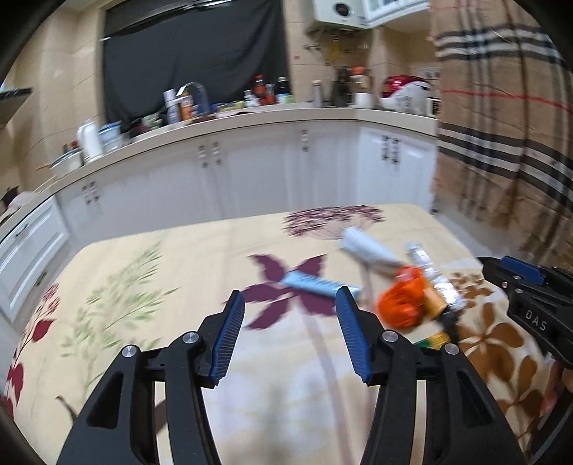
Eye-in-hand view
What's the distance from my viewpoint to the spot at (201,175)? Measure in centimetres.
Close to 101.8 cm.
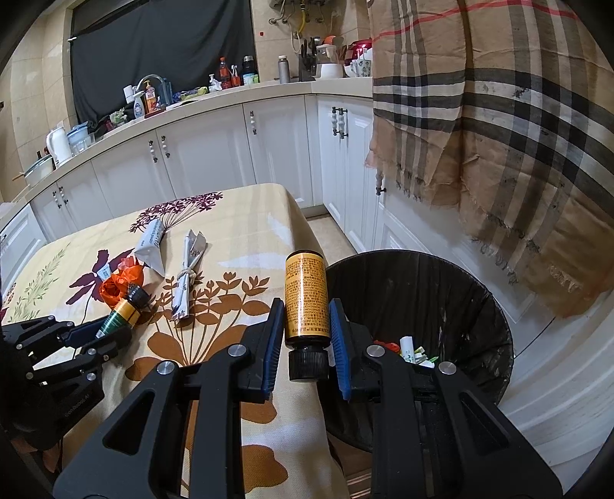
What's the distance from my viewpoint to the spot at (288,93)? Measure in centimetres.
Close to 92.5 cm.
